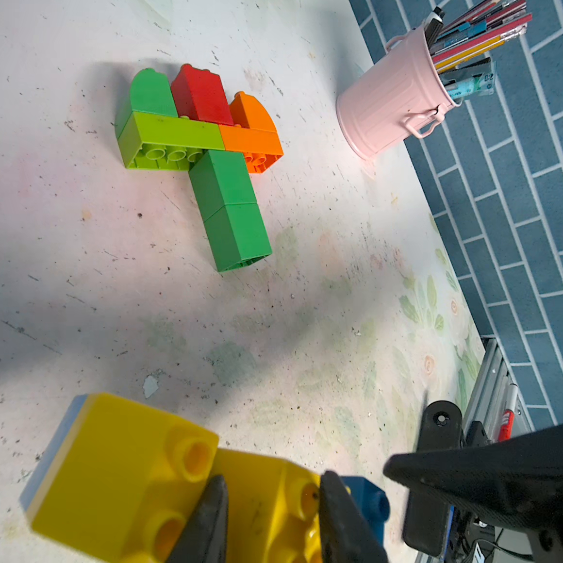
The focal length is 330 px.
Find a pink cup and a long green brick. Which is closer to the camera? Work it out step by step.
Pink cup: at (398, 98), depth ≈ 37.3 cm
Long green brick: at (162, 143), depth ≈ 20.8 cm
Comparison: 20.8 < 37.3
Answer: long green brick
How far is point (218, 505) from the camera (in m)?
0.079
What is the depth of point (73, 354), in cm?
18.2
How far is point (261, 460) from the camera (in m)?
0.089
